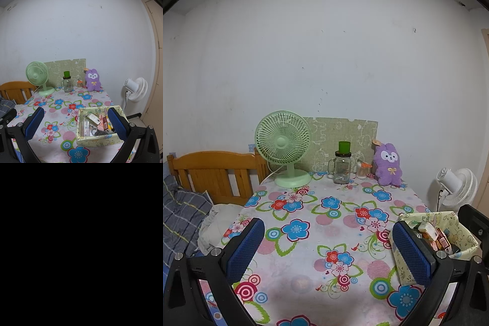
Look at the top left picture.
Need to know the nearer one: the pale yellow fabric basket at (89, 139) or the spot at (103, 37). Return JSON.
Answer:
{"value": "pale yellow fabric basket at (89, 139)"}
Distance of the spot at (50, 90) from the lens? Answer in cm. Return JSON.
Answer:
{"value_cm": 69.3}
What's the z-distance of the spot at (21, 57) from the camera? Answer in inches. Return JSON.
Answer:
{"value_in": 26.7}
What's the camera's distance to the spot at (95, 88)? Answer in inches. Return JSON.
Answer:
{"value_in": 26.5}
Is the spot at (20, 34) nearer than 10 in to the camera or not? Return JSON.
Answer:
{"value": false}
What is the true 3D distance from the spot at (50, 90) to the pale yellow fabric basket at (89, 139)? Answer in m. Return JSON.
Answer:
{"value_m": 0.609}
